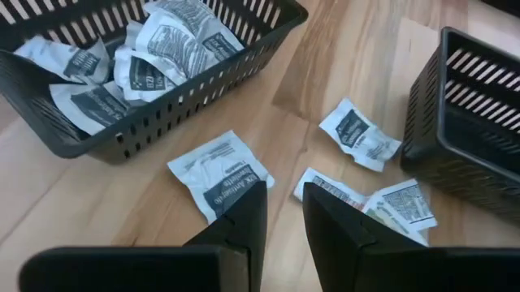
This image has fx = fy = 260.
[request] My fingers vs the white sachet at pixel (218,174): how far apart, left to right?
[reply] 1.5 inches to the left
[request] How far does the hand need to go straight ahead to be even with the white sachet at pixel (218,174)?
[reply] 1.7 inches
